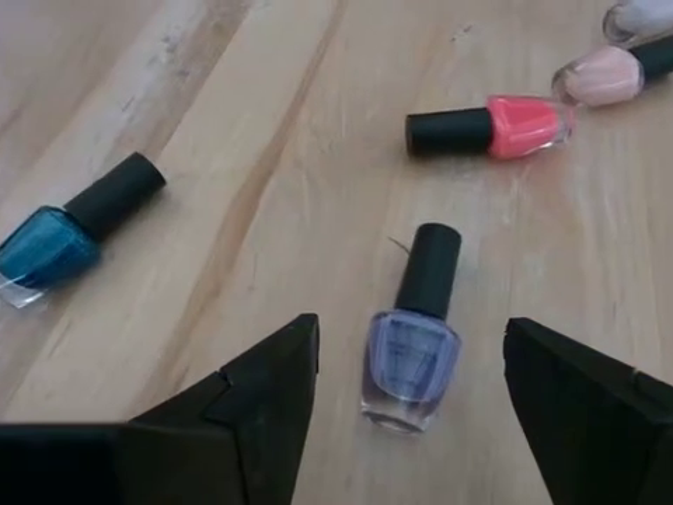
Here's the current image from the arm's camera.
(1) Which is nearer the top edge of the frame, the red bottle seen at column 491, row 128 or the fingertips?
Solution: The red bottle seen at column 491, row 128.
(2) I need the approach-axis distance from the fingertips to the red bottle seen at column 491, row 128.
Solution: 7.9 cm.
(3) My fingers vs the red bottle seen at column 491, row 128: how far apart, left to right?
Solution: 3.7 cm to the right.
